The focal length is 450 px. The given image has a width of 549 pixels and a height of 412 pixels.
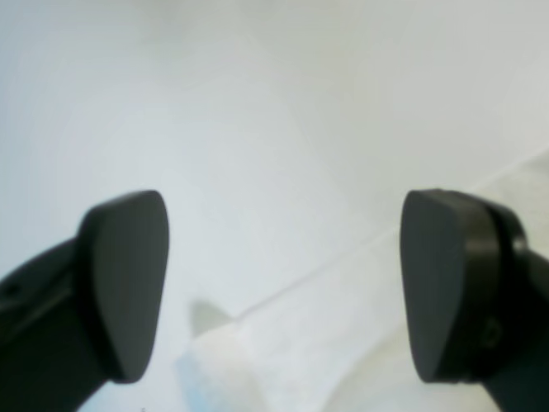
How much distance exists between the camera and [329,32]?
0.237 m

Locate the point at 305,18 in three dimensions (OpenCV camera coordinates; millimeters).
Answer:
(17, -97, 242)

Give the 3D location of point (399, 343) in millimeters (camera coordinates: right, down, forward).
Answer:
(57, 62, 197)

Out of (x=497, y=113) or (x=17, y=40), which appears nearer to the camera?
(x=497, y=113)

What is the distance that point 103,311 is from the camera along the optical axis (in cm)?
7.9

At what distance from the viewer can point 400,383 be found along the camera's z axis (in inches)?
7.62

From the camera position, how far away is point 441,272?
8.2 centimetres

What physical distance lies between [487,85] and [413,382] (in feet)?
0.459

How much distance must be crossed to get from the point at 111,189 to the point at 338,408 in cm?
17.0

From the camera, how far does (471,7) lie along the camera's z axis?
0.217 m

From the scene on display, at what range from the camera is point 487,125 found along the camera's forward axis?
204 millimetres

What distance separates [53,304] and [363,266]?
158mm

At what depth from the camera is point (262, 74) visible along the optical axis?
0.800 ft

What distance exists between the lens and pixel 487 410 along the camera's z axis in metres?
0.181

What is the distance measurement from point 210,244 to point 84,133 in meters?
0.106

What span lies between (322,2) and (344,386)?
0.634ft

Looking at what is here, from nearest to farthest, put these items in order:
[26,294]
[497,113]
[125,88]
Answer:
[26,294], [497,113], [125,88]

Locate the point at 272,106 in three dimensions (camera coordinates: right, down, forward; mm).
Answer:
(0, -51, 239)

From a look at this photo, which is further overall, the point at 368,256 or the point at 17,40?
the point at 17,40

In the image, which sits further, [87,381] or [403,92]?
[403,92]

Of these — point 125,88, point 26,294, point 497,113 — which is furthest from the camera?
point 125,88

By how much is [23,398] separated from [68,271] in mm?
21

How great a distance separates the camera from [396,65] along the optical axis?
0.730 feet
